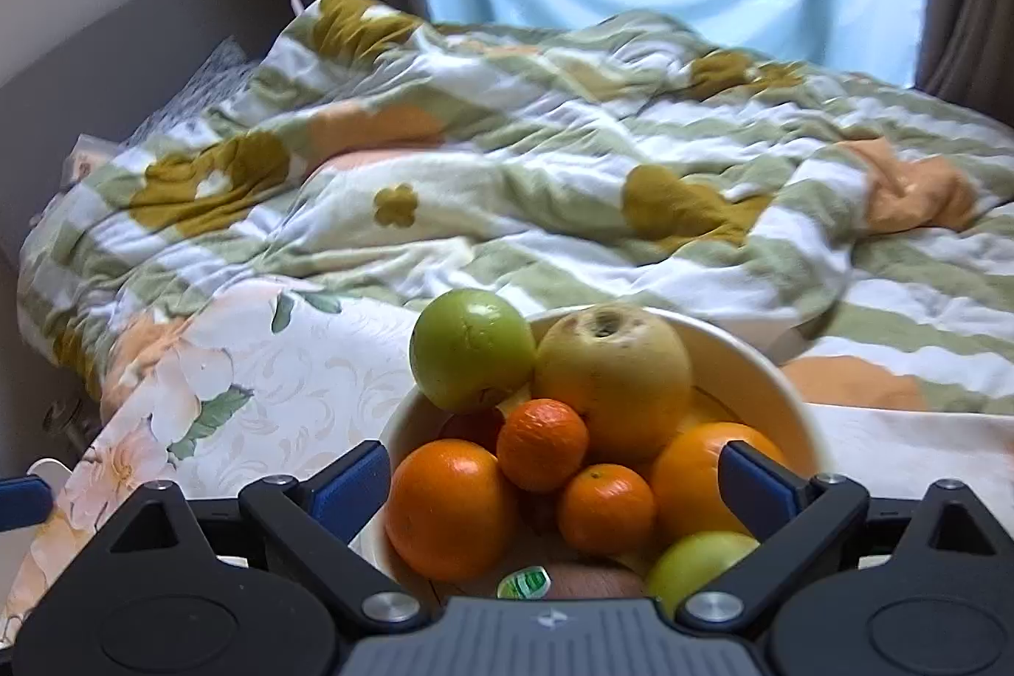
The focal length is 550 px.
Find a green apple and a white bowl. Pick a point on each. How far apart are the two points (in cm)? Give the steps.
Green apple: at (470, 341), depth ≈ 21.7 cm
White bowl: at (733, 371), depth ≈ 24.7 cm
Gap across the image ≈ 11.8 cm
Depth gap = 24.7 - 21.7 = 3.0 cm
Straight-line distance = √(gap across the image² + depth gap²) = √(11.8² + 3.0²) = 12.2 cm
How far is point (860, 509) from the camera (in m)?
0.078
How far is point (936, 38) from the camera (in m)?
0.856
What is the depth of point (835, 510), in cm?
7.7
